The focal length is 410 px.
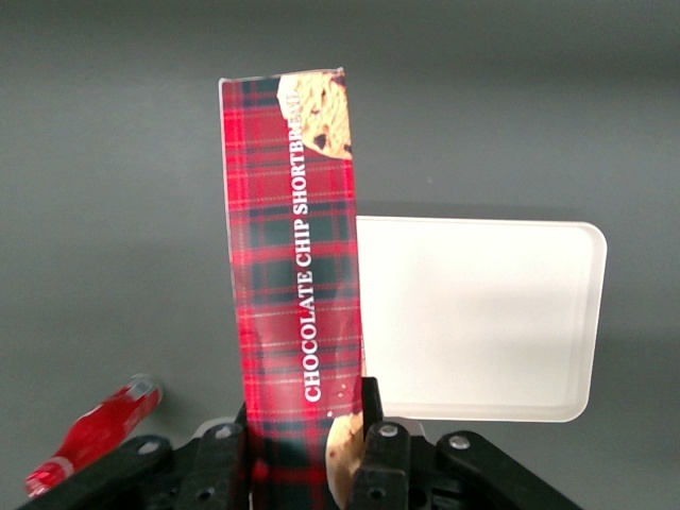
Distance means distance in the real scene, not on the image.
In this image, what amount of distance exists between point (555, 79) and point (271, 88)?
503 millimetres

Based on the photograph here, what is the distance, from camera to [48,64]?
1.609 ft

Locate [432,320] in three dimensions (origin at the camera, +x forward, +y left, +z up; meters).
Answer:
(0.541, -0.118, -0.078)

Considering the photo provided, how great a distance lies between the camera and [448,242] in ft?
1.724

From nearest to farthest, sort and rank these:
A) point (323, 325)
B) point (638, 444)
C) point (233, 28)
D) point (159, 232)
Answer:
point (323, 325)
point (233, 28)
point (159, 232)
point (638, 444)

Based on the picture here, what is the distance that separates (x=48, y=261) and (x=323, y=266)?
1.838 ft

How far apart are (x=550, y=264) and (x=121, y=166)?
0.558 m

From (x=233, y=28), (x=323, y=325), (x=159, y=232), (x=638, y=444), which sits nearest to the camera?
(x=323, y=325)

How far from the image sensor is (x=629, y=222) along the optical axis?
524 mm

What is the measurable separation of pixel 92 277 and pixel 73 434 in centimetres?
19.5

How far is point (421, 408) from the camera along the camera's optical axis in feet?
1.839

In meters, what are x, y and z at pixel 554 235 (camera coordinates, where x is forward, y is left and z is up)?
(0.526, -0.271, 0.032)

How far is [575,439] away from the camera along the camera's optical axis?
570 mm

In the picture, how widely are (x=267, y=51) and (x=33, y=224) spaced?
1.202ft

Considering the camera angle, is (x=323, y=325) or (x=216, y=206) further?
(x=216, y=206)

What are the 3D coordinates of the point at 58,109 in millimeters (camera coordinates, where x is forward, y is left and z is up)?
(499, 346, 183)

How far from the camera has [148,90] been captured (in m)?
0.496

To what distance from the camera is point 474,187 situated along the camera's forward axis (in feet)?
1.694

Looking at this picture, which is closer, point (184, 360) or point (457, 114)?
point (457, 114)

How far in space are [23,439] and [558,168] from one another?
2.620ft

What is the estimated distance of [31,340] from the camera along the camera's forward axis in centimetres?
54.4

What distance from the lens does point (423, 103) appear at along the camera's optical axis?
0.500 metres

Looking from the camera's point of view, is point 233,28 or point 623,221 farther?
point 623,221
